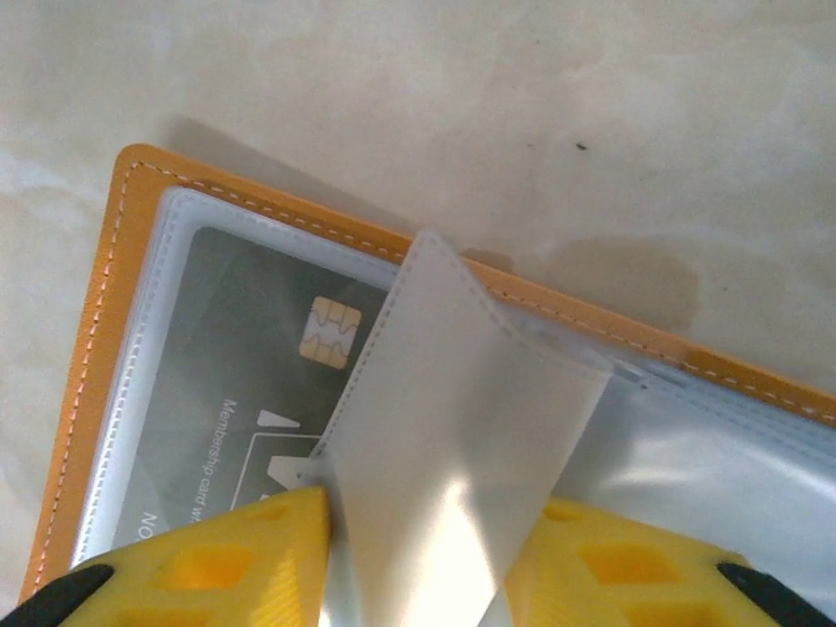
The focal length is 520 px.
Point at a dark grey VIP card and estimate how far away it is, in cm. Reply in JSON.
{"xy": [242, 405], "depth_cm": 9.1}
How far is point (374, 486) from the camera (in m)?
0.079
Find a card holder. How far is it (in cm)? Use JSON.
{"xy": [689, 418], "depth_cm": 8.0}
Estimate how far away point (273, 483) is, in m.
0.092
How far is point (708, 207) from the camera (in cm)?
8.2
